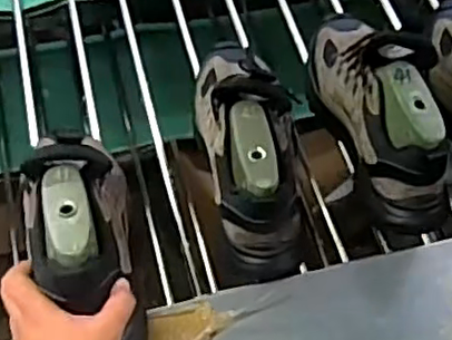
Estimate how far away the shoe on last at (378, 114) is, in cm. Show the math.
Endpoints: (352, 16), (407, 237)
True span ≈ 25.6 cm
Span in pixels = √((407 − 352)² + (237 − 16)²) = 228 px
Focal length ≈ 710 px
Distance = focal length × true span ÷ span in pixels = 710 × 25.6 ÷ 228 = 79.7 cm
